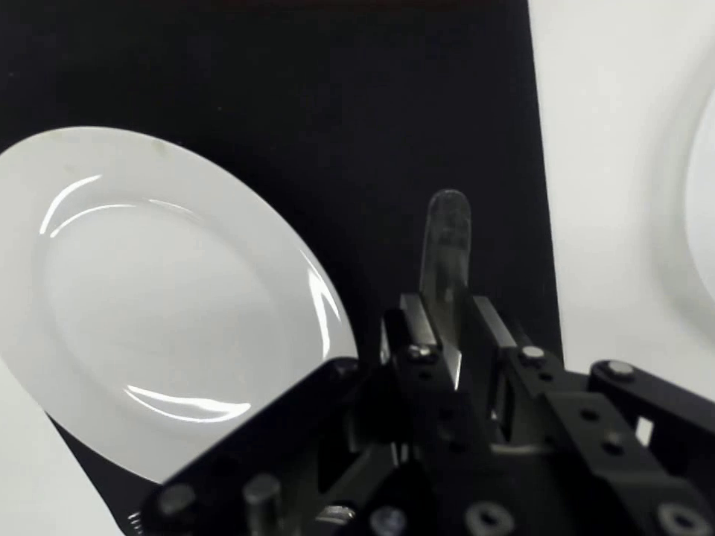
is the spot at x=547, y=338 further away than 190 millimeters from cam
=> Yes
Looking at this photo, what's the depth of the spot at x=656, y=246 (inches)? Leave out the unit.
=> 8.5
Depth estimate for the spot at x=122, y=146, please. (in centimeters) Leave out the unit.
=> 23.3
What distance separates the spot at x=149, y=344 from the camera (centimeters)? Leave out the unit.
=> 30.9
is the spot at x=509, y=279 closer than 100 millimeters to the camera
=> No
